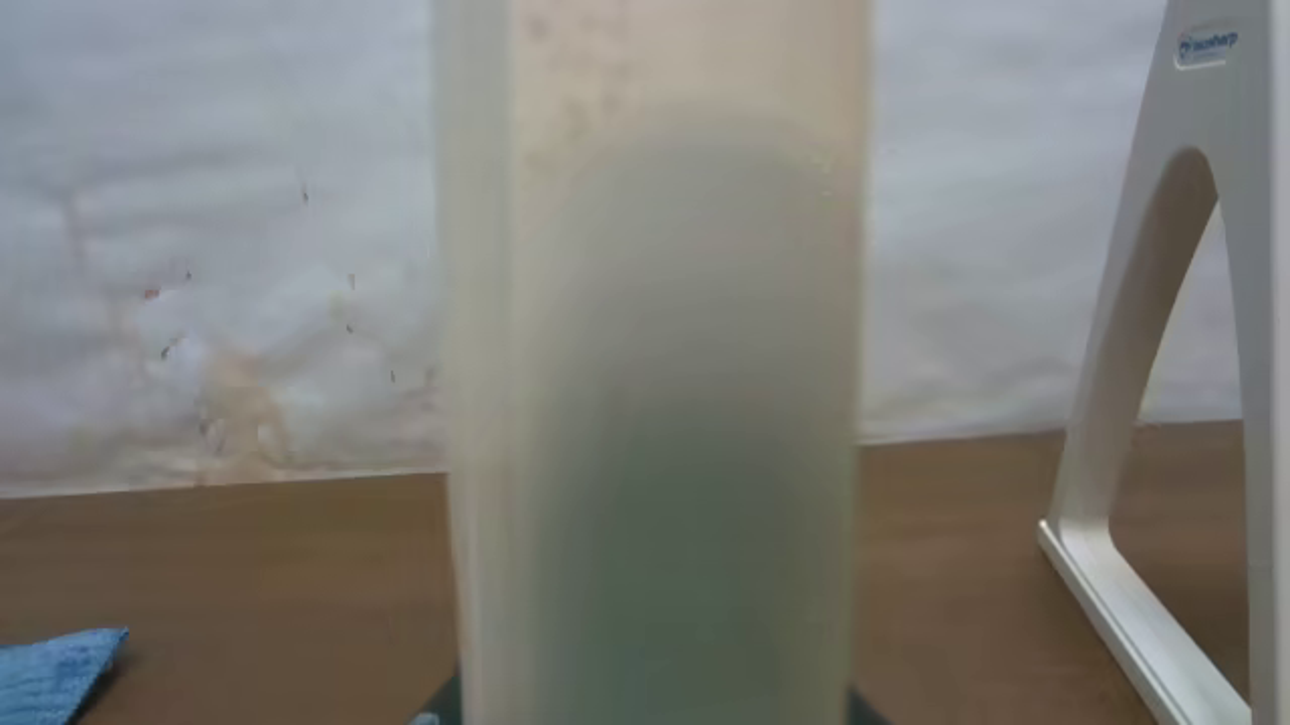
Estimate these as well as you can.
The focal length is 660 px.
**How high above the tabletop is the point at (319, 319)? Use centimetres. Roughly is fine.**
12 cm.

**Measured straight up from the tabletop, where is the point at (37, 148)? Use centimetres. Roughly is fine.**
26 cm.

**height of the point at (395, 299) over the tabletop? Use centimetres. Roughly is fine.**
13 cm.

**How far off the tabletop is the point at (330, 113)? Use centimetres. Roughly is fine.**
26 cm.

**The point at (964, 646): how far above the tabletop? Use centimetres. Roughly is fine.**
0 cm.

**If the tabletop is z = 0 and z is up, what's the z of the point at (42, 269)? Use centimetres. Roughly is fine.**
18 cm.

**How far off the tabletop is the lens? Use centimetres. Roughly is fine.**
23 cm.

